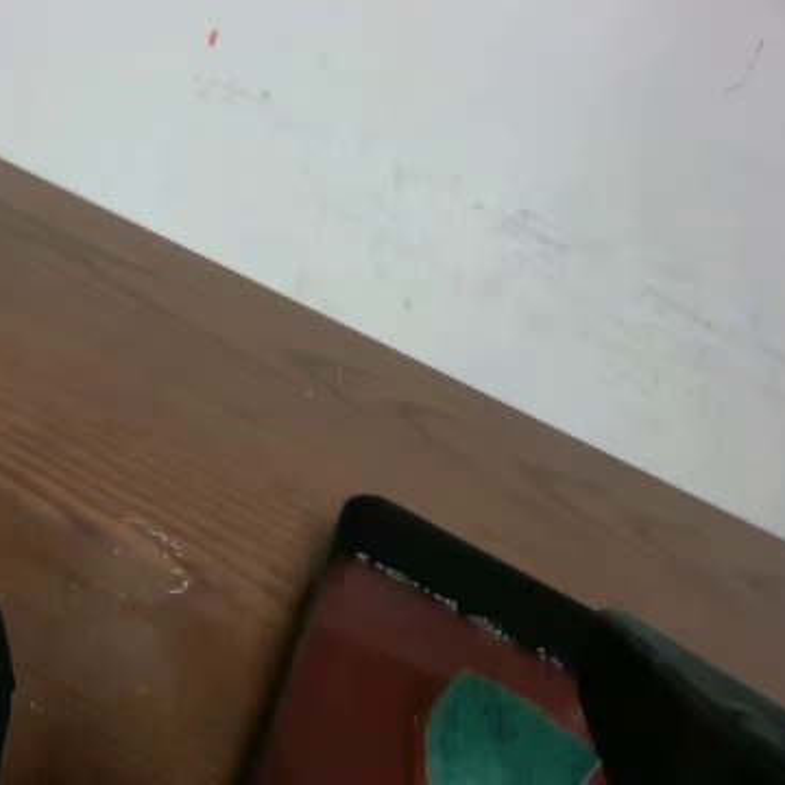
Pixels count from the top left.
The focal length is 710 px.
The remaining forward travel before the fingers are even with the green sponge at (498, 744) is 11.2 cm.
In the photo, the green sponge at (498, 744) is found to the right of the gripper.
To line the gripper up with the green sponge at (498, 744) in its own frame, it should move 7.7 cm right and 16.7 cm down.
